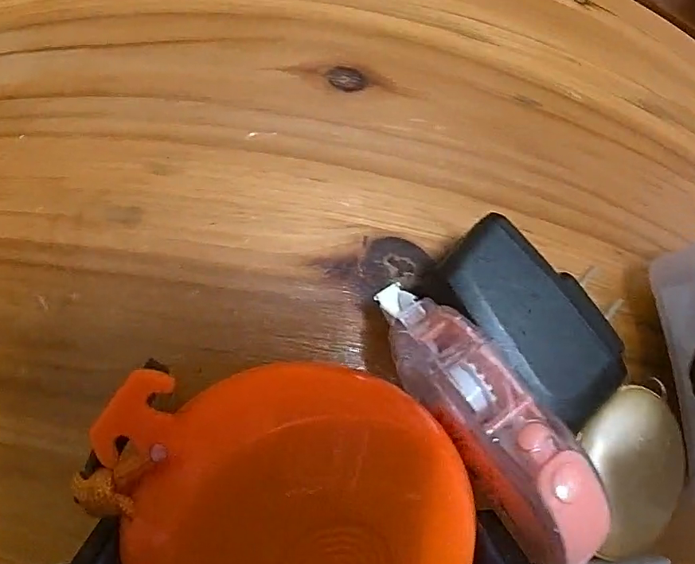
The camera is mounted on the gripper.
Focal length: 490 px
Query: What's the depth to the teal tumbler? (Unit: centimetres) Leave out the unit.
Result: can't see any teal tumbler
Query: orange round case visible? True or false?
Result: true
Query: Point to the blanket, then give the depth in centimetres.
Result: blanket not found
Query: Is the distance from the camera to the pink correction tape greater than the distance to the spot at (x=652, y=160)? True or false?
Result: false
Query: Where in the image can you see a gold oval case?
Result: (x=633, y=477)
